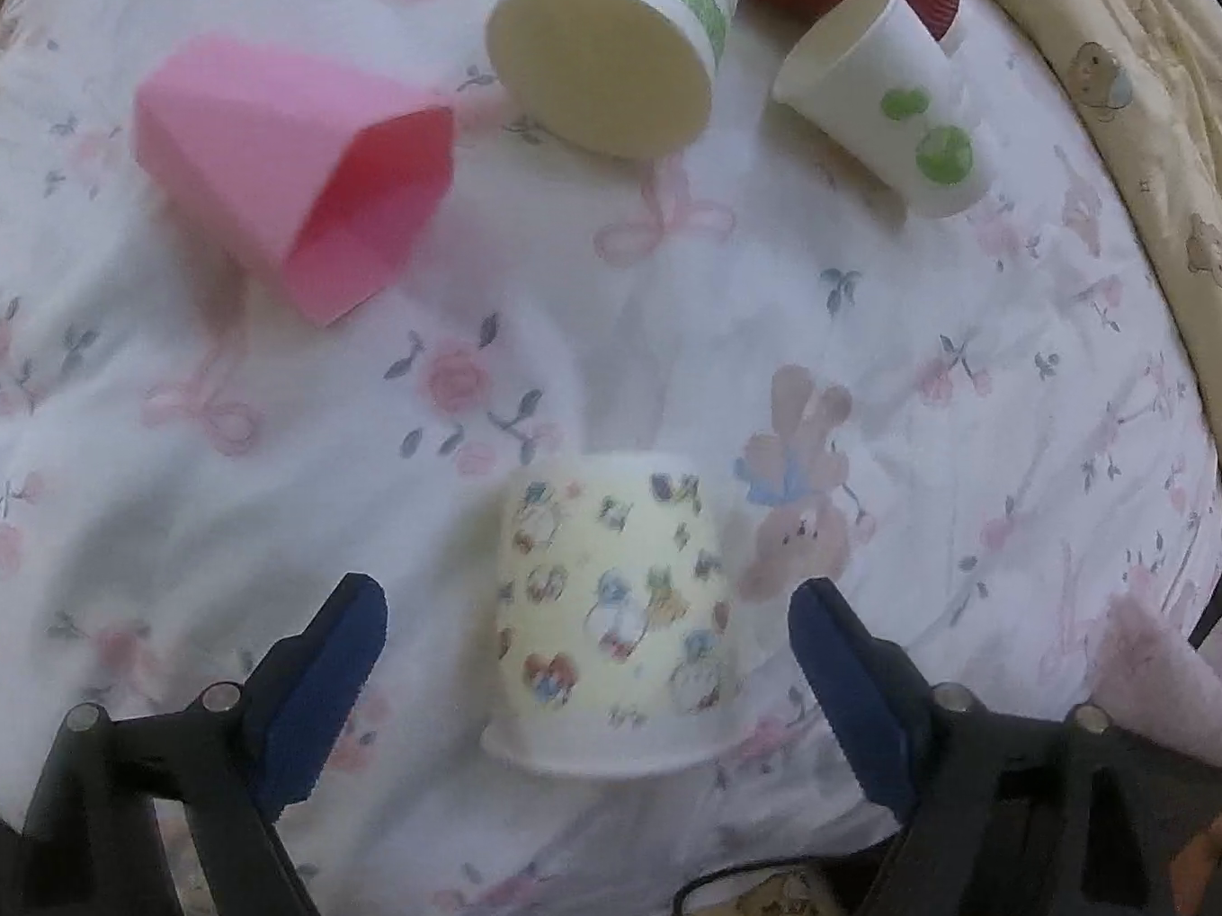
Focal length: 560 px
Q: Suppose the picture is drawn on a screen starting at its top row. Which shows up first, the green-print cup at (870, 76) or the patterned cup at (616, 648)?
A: the green-print cup
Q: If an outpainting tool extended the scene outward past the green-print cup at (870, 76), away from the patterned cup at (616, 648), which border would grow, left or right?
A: right
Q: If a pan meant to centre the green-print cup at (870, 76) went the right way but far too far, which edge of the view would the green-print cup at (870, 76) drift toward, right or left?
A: left
